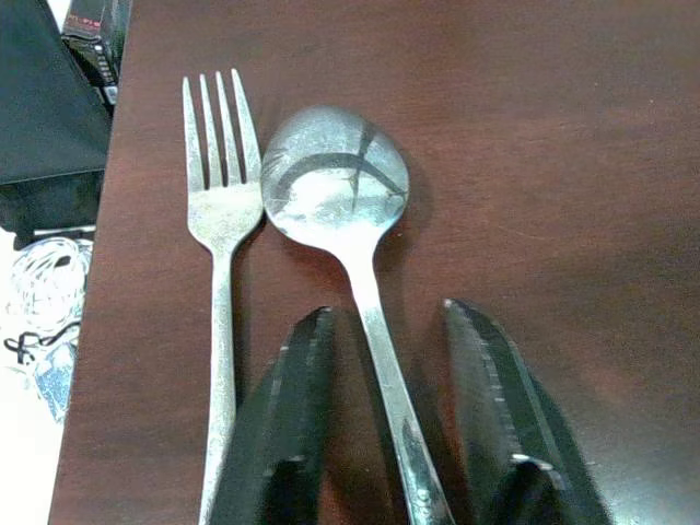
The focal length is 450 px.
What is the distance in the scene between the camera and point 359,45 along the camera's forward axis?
151 mm

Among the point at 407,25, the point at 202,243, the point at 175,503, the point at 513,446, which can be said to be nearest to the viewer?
the point at 513,446

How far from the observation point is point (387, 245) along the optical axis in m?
0.117

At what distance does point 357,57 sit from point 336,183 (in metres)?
0.062

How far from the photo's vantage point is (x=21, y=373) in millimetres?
757

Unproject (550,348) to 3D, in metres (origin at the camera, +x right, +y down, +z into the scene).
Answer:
(0.046, 0.020, 0.104)

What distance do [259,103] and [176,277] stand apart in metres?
0.061

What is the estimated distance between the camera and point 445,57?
14.6 cm

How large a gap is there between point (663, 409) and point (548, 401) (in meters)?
0.042

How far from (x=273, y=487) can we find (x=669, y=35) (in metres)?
0.201

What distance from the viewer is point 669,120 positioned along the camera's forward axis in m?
0.127

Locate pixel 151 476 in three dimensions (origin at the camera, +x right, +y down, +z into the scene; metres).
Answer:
(-0.044, 0.047, 0.096)

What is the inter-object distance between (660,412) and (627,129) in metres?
0.078

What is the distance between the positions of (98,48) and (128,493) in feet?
2.259

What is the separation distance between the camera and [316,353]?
85 millimetres

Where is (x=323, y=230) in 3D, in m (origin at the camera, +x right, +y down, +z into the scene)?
(-0.007, -0.007, 0.108)

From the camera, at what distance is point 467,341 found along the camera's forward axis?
0.288 ft

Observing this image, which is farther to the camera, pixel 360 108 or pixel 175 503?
pixel 360 108

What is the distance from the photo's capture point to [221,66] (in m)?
0.149

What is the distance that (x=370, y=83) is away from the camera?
0.470ft

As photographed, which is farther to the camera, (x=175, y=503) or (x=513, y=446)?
(x=175, y=503)

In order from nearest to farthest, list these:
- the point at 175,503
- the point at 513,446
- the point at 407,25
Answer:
1. the point at 513,446
2. the point at 175,503
3. the point at 407,25
